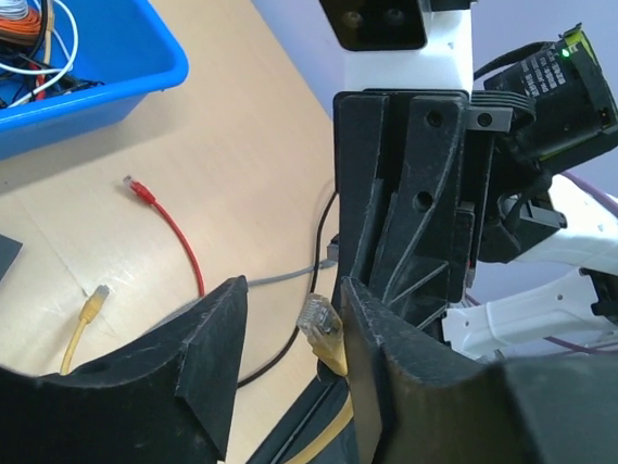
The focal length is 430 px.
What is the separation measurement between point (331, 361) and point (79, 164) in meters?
0.46

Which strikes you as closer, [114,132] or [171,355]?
[171,355]

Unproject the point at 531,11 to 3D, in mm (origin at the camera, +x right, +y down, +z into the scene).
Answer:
(335, -332, 636)

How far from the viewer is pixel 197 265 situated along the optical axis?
53.8 centimetres

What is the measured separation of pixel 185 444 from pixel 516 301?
52.4 cm

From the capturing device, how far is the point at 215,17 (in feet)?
2.54

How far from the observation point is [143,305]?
477 millimetres

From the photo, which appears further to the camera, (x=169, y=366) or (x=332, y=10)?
(x=332, y=10)

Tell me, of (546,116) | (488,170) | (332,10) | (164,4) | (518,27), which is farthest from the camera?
(164,4)

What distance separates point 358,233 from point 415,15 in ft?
0.29

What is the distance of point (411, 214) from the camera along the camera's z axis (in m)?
0.17

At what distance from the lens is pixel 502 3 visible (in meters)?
0.65

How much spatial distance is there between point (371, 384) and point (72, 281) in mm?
445

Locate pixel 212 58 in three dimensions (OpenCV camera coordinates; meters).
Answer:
(-0.165, -0.295, 0.723)

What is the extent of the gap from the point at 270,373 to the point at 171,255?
0.646ft

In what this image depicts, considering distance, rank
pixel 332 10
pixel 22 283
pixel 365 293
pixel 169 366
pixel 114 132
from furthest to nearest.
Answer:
pixel 114 132, pixel 22 283, pixel 332 10, pixel 365 293, pixel 169 366

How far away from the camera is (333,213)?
768 mm

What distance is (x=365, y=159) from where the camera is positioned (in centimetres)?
18.3

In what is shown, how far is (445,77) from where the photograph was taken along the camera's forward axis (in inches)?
7.15

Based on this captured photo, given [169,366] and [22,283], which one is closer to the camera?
[169,366]

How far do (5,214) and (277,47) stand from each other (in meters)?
0.62

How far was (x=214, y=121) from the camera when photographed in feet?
2.19

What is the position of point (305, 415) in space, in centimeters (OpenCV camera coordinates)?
(-0.4, 24.3, 55.7)
